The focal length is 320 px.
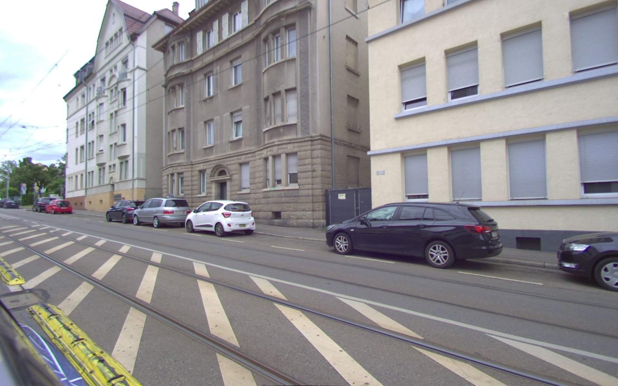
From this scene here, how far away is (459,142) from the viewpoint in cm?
1092

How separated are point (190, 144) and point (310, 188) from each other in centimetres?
1170

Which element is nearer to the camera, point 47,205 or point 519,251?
point 519,251

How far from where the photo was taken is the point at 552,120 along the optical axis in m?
8.99

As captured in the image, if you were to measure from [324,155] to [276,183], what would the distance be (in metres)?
3.03

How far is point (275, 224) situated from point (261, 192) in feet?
7.26

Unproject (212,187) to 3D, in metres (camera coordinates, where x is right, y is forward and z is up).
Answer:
(-5.95, 20.85, 0.29)

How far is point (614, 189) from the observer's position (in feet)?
27.7

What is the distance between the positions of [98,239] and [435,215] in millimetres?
10872

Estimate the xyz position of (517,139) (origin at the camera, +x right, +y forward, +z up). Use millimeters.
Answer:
(6487, 9777, 1551)

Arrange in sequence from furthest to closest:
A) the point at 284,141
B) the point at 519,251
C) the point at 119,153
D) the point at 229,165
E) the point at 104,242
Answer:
the point at 119,153 > the point at 229,165 > the point at 284,141 > the point at 104,242 > the point at 519,251

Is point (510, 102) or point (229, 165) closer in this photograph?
point (510, 102)

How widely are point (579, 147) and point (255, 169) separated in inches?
542

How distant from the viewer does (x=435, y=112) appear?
11.2m

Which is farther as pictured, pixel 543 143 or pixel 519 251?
pixel 543 143

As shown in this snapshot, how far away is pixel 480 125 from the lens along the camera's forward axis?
1028cm

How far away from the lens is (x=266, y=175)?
1737 cm

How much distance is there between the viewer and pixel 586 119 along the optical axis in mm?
8557

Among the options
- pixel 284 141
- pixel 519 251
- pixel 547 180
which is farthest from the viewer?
pixel 284 141

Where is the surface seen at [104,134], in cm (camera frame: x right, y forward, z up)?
(-2062, 3310, 574)

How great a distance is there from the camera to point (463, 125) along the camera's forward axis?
10.6m

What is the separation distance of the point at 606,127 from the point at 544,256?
3998 millimetres

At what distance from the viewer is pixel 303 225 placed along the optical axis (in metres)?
15.4
